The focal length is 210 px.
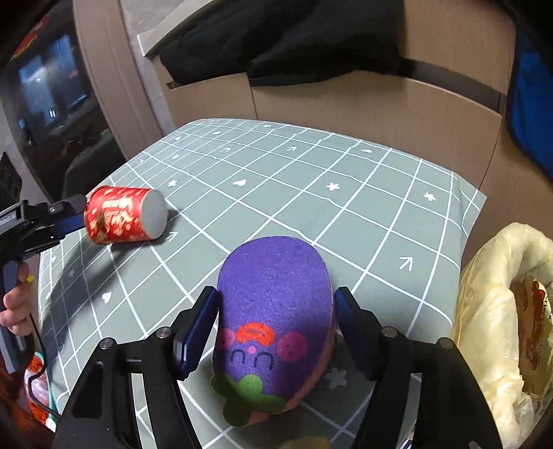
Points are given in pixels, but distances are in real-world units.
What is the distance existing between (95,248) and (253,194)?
0.225m

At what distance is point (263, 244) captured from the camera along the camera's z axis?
0.128 meters

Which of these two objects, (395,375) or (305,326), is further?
(305,326)

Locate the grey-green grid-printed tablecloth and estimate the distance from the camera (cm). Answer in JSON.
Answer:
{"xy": [346, 214], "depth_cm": 18.4}

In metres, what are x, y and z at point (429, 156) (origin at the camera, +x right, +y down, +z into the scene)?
(0.214, -0.108, 0.225)

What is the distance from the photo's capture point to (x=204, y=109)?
0.510 meters

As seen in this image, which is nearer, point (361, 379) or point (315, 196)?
point (361, 379)

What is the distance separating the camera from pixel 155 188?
27.1cm

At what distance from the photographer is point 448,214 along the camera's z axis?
0.532ft

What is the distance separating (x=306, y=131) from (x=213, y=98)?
0.307 meters

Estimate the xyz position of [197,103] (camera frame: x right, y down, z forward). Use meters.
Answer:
(-0.228, -0.386, 0.509)

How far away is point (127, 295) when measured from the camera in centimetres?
15.6

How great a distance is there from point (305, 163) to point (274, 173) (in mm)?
41

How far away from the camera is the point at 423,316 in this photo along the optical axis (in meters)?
0.111

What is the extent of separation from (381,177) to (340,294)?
0.168 meters

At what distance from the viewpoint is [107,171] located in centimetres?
98.9

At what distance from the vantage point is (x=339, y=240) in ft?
0.547

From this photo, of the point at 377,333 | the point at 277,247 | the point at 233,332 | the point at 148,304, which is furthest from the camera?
the point at 148,304
